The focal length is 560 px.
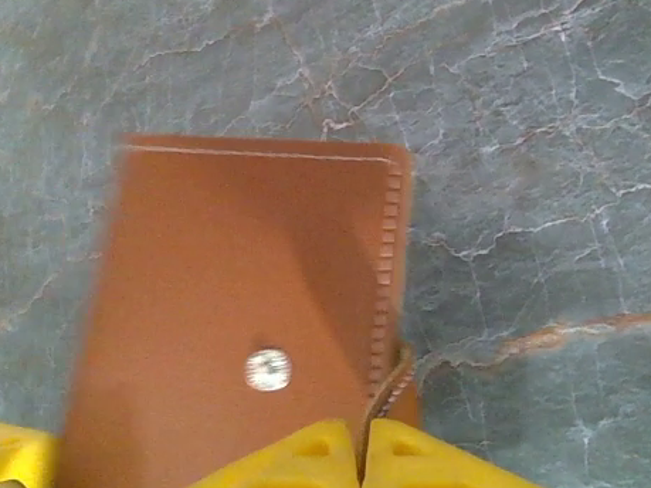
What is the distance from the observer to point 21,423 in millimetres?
337

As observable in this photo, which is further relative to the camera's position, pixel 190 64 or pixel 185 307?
pixel 190 64

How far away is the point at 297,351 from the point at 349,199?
3.4 centimetres

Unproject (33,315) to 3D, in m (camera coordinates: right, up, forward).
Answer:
(-0.175, -0.043, 0.345)

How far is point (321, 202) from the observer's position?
4.75 inches

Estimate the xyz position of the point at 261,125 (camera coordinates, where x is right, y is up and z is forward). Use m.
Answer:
(-0.026, 0.049, 0.229)

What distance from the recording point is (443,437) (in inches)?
6.29

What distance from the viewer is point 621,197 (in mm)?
135

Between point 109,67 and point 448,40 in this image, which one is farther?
point 109,67

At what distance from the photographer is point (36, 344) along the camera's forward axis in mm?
338

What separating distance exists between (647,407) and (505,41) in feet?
0.355

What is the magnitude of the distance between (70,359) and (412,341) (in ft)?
0.711

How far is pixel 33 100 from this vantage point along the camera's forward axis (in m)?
0.388

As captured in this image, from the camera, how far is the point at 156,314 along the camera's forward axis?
0.130m

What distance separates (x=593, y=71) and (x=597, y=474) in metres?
0.104

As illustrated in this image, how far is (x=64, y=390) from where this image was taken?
0.308 meters

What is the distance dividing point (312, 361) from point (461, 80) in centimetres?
10.3

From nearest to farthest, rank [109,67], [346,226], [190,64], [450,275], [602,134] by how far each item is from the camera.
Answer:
[346,226] → [602,134] → [450,275] → [190,64] → [109,67]

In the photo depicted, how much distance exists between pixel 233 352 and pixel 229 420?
0.015m

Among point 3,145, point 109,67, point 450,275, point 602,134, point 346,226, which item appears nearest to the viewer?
point 346,226

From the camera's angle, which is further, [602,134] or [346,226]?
[602,134]

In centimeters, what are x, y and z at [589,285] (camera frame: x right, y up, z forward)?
(6.8, -1.1, 13.8)

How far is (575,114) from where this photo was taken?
0.146 metres
